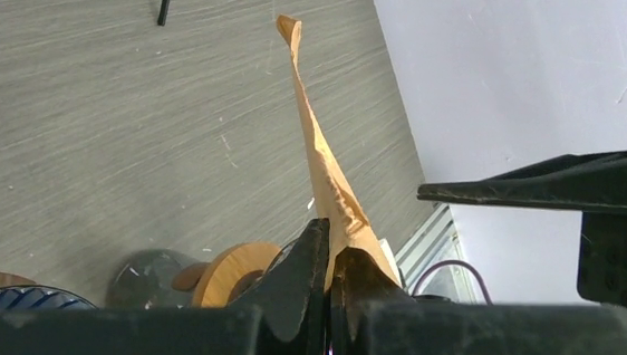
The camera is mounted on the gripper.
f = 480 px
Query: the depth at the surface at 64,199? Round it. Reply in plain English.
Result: Seen from the camera, the surface at 64,199 lies at a depth of 0.39 meters.
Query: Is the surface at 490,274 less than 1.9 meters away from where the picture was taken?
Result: yes
